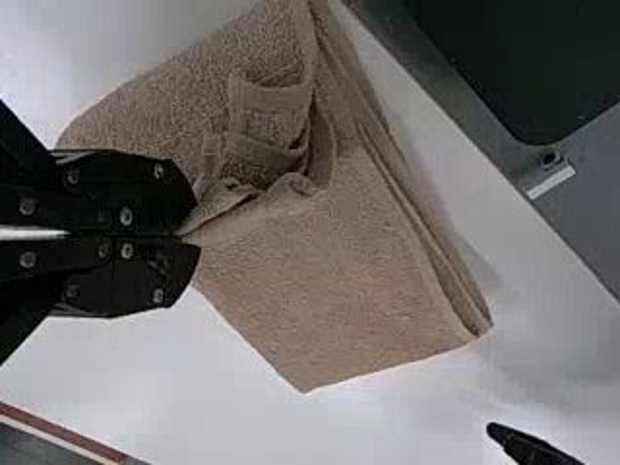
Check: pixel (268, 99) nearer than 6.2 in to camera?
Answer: no
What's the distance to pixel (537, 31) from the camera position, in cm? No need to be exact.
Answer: 60 cm
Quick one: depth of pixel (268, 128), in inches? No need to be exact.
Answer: 9 in
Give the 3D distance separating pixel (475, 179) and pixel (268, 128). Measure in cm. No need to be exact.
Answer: 13 cm
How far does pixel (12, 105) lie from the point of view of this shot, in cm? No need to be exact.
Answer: 27 cm
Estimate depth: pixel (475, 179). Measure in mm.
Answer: 255 mm
